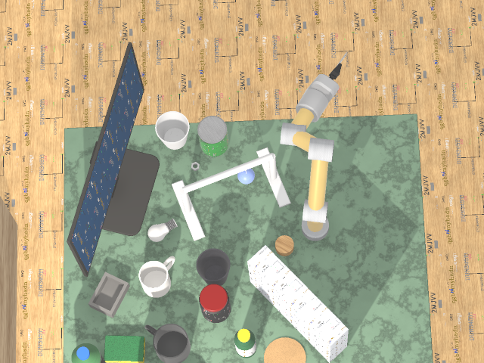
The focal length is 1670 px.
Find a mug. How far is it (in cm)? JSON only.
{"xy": [170, 342], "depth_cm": 412.5}
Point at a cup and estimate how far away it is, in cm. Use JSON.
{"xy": [172, 129], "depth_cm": 429.6}
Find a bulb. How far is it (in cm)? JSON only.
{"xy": [161, 230], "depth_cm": 417.8}
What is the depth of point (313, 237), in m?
4.164
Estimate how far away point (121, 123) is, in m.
4.070
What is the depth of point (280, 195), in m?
4.222
